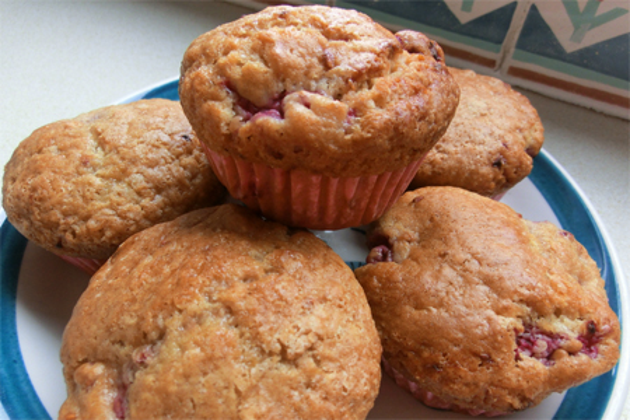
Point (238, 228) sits 20.1 centimetres from the camera.
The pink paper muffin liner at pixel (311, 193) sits 19.9 centimetres from the camera.
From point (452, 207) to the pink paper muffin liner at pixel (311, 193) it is 5.5 centimetres.
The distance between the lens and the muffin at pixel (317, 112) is 17.9 centimetres.
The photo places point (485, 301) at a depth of 20.3 centimetres.
